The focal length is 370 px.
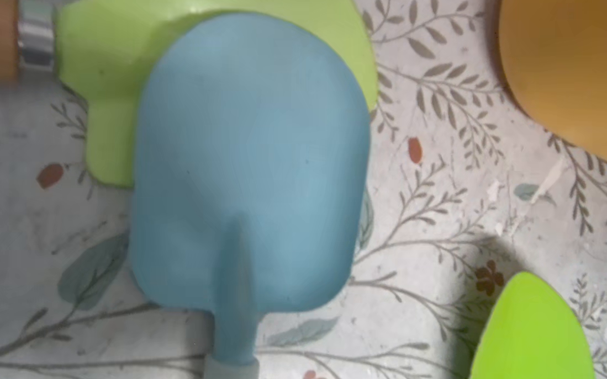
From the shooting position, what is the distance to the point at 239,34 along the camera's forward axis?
110mm

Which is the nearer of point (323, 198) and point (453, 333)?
point (323, 198)

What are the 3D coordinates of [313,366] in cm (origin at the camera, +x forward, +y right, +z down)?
(13.7, 0.3, 6.1)

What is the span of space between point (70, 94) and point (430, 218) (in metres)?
0.135

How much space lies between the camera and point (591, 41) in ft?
0.427

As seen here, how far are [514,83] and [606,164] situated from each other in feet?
0.228

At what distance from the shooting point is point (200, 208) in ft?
0.348

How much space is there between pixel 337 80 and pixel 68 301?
0.345 ft

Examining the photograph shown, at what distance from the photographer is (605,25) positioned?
0.413 feet

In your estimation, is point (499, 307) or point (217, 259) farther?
point (499, 307)

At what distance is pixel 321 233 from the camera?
0.125m

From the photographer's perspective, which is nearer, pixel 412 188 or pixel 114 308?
pixel 114 308

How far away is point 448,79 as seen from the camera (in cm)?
15.9

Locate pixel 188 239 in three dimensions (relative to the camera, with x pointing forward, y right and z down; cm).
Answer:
(10.5, -3.4, 1.4)

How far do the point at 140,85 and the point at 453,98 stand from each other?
0.385ft

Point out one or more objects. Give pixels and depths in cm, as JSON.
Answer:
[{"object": "pale blue shovel", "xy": [247, 167], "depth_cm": 11.2}]

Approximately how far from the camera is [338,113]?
123 millimetres

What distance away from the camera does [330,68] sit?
0.400 feet
